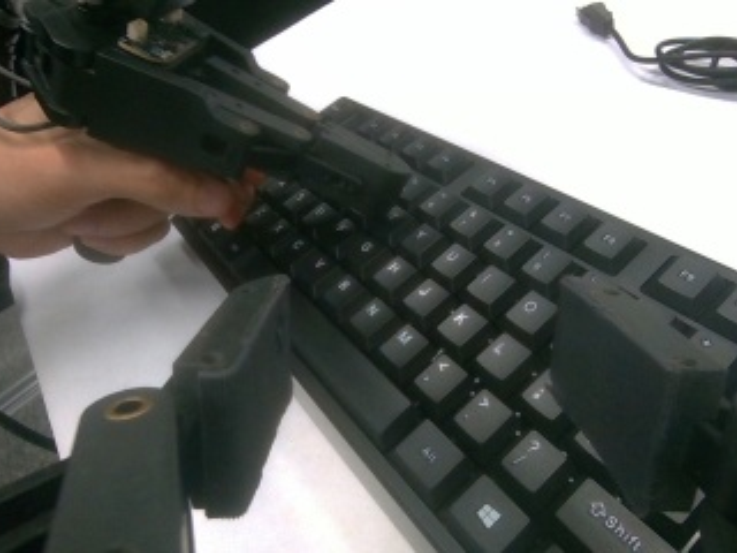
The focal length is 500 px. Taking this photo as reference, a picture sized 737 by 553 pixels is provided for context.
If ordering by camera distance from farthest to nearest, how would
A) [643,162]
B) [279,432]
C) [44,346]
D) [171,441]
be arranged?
[44,346] → [643,162] → [279,432] → [171,441]

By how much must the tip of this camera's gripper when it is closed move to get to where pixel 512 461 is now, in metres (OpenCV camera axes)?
(0.030, 0.045, 0.027)

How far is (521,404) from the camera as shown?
0.151 meters

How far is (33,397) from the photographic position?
115.4 centimetres

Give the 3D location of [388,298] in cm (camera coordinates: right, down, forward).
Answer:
(0.8, 0.9, 19.5)

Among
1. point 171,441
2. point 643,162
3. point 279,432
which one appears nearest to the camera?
point 171,441

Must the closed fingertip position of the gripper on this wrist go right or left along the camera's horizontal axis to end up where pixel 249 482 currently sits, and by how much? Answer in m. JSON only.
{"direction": "left", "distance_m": 0.028}

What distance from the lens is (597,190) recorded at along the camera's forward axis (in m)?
0.226

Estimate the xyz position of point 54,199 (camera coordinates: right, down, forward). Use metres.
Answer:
(-0.122, -0.030, 0.195)

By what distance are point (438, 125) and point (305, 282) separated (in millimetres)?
140

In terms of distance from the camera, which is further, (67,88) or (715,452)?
(67,88)

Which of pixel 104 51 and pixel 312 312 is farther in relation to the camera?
pixel 312 312

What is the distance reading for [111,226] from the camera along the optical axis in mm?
218

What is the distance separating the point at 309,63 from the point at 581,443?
35.6 cm

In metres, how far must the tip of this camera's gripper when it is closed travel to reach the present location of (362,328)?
0.076

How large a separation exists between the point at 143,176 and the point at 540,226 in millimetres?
151

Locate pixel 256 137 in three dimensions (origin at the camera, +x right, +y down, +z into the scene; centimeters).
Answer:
(-3.9, -4.8, 17.4)

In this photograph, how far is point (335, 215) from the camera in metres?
0.232

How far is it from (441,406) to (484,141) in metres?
0.166

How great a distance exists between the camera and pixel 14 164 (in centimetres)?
19.1

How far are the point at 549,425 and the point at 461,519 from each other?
0.037m

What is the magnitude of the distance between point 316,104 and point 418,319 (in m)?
0.223

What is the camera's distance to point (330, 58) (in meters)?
0.395

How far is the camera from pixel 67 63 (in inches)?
6.25

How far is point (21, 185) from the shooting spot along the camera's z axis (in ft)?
0.631

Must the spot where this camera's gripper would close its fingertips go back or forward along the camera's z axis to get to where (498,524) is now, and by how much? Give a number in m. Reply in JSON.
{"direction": "forward", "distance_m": 0.019}

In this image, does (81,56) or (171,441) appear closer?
(171,441)
